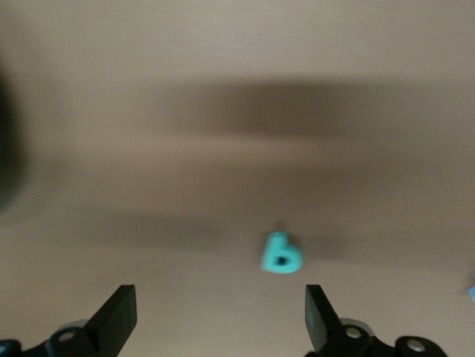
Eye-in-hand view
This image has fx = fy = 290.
Teleop here, how wide is the teal letter so I can set the jaws? Report lengths in m.

~0.027m.

Depth of the teal letter from the viewer? Report lengths in m.

~0.207m.

